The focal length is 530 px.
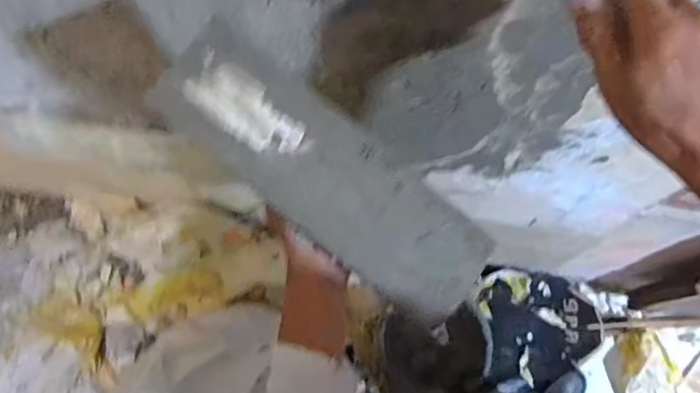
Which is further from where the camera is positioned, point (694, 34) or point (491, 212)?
point (491, 212)

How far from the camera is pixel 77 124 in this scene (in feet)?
3.45

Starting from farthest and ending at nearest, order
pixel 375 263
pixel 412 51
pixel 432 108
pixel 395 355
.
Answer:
pixel 395 355 → pixel 432 108 → pixel 412 51 → pixel 375 263

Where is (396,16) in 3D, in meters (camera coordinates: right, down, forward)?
(0.050, -0.195, 0.574)

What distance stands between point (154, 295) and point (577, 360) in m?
1.12

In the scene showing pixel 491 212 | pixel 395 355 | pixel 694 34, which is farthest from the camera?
pixel 395 355

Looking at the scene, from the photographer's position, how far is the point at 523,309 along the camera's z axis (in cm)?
139.9

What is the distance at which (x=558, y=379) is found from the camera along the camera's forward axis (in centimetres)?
138.5

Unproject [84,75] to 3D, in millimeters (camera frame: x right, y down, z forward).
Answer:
(-429, -196, 861)

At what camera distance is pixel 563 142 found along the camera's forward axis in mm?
767

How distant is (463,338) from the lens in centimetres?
133.4

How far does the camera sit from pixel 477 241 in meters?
0.47

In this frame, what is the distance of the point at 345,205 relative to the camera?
0.45 m

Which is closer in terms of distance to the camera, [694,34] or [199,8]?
[694,34]

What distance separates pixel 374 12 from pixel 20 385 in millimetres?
1414

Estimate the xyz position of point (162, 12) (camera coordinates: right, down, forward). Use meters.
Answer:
(-0.232, -0.228, 0.657)

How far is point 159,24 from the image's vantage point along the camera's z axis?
68.0 cm

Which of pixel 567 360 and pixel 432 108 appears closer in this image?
pixel 432 108

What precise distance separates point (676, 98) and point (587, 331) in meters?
1.23

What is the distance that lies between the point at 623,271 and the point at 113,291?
1422 millimetres

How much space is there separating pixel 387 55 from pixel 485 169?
12.90 inches

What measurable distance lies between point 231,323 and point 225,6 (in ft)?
2.29

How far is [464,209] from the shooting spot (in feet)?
3.46
